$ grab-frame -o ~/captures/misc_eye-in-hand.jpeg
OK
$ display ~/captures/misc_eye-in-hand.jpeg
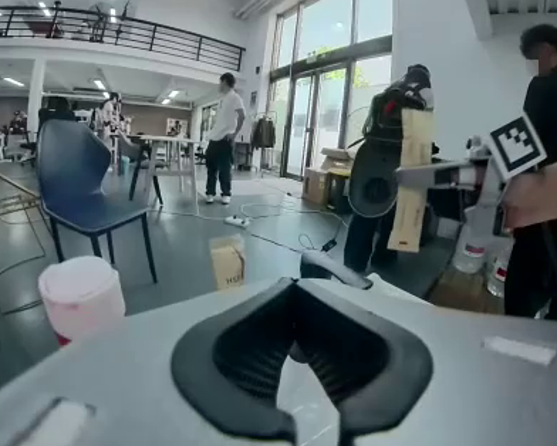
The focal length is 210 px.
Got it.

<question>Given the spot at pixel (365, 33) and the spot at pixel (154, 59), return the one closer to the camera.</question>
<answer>spot at pixel (365, 33)</answer>
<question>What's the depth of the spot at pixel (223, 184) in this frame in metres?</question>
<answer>2.63</answer>
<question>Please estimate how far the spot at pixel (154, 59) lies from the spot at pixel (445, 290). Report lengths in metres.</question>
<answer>6.60</answer>
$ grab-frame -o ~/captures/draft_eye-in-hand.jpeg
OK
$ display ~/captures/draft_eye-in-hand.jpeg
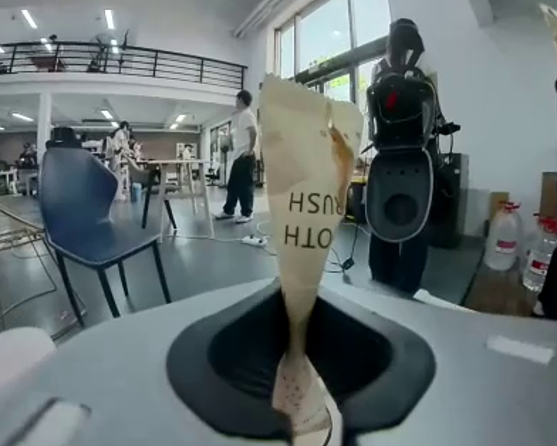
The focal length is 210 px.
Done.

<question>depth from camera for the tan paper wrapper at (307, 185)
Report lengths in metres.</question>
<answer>0.08</answer>
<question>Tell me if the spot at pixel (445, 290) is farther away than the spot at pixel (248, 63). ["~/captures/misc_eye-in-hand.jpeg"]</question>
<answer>no</answer>
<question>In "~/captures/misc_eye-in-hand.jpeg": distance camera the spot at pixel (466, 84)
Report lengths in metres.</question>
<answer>1.58</answer>
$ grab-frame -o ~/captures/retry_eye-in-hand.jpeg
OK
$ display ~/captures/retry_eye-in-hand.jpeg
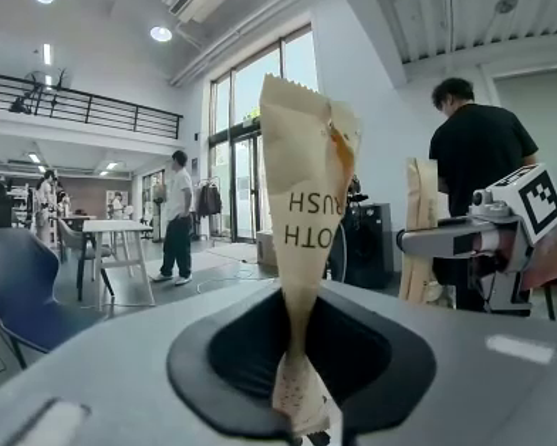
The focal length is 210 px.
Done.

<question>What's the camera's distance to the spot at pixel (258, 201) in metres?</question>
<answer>4.45</answer>
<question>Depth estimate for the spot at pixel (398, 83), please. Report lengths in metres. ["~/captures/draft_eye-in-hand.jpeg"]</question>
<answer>0.80</answer>
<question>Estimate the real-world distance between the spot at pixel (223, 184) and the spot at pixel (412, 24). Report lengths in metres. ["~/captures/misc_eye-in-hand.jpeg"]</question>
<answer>3.40</answer>
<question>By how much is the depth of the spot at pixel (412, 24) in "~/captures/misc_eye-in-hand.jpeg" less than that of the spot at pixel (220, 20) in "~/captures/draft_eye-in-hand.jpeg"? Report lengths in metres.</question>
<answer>2.64</answer>
